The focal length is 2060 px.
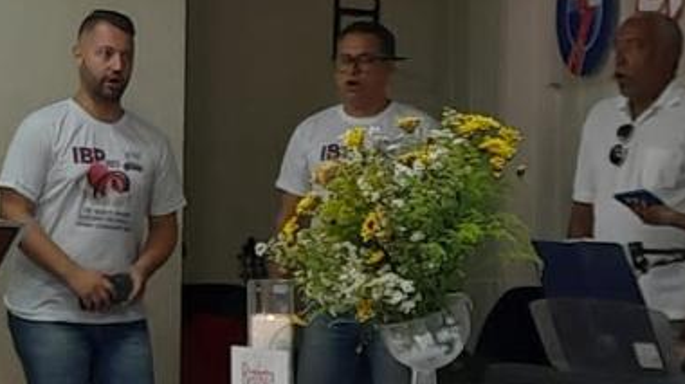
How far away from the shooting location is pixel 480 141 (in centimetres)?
351

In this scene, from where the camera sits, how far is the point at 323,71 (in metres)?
8.12

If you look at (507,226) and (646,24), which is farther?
(646,24)

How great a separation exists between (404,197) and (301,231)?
198 mm

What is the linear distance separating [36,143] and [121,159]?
260mm

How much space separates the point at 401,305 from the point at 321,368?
272cm

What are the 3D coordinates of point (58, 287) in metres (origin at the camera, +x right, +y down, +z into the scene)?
(-0.82, 0.28, 5.99)

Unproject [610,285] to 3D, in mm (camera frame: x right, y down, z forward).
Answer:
(671, 235, 5131)

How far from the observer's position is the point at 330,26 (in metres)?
8.11

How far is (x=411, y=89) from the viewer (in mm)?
8136

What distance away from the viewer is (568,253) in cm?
527

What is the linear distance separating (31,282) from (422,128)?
242 cm

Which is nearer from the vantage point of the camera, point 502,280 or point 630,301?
point 630,301

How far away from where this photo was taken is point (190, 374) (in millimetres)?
7099

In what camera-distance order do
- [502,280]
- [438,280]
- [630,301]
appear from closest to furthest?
[438,280], [630,301], [502,280]

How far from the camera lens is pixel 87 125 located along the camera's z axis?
611 cm

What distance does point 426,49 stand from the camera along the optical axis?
816 cm

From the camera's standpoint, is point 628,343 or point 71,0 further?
point 71,0

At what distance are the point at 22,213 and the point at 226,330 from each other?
1.31 metres

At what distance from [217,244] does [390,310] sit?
4.51m

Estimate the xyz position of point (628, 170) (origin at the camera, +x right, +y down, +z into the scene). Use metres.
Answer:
(0.87, -0.07, 6.24)

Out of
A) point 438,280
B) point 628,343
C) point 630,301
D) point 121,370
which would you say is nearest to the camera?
point 438,280

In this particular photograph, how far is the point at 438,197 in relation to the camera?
3.42m
